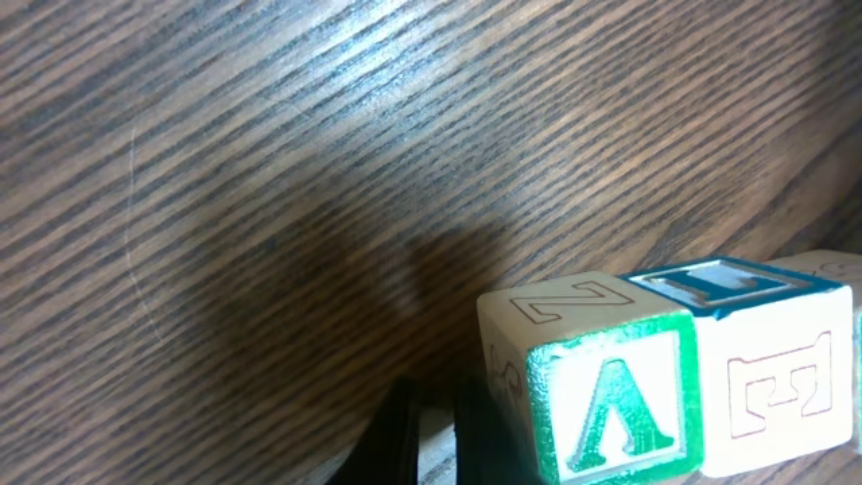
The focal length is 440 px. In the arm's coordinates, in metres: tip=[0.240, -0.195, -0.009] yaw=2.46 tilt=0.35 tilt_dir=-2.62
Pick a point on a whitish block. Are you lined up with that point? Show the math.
Whitish block: pixel (833, 264)
Where the gripper would land: (427, 393)
Gap right in the image: about 0.089 m
Gap up in the image: about 0.030 m
Image right, in the arm's axes = (cos(yaw), sin(yaw)) = (cos(2.46), sin(2.46)) = (-0.777, 0.630)
Image up, in the arm's axes = (-sin(yaw), cos(yaw)) = (-0.630, -0.777)
Move = gap right * image right + gap up * image up = 0.089 * (-0.777, 0.630) + 0.030 * (-0.630, -0.777) = (-0.088, 0.033) m
Target = tip + move = (0.240, -0.195) + (-0.088, 0.033) = (0.152, -0.162) m
Distance to move = sqrt((-0.088)^2 + 0.033^2) = 0.094 m
Lined up (within 0.02 m)? 0.094 >= 0.02, so no
